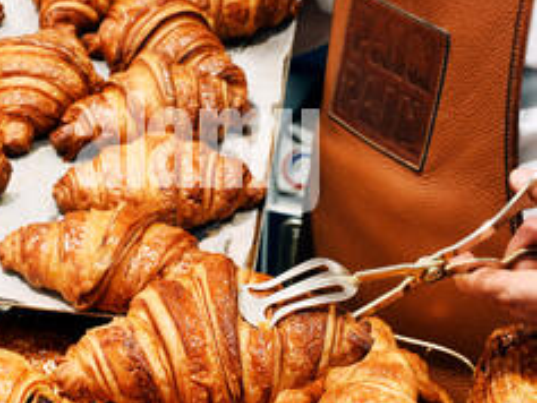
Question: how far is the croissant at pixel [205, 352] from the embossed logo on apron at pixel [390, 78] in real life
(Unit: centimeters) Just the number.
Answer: 30.5

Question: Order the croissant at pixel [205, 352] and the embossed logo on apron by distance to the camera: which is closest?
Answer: croissant

